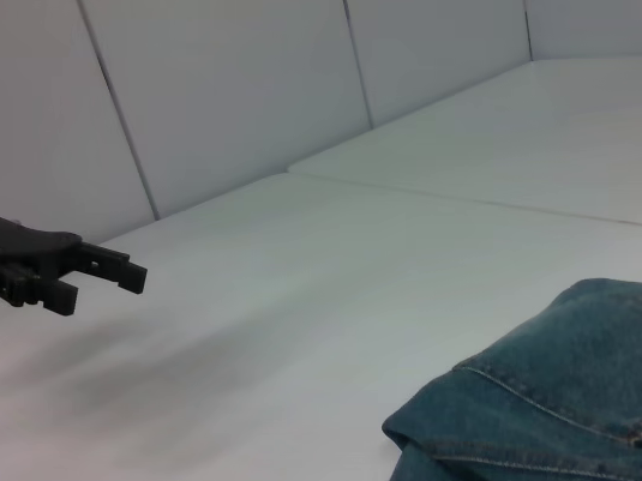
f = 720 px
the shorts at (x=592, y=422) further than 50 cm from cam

No.

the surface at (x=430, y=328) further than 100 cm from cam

No.

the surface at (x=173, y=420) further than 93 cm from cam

No.

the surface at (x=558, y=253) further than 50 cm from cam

Yes.

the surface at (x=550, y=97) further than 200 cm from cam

No.

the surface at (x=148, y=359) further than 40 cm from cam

Yes.

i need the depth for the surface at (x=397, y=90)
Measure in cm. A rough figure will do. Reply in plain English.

Close to 121 cm.

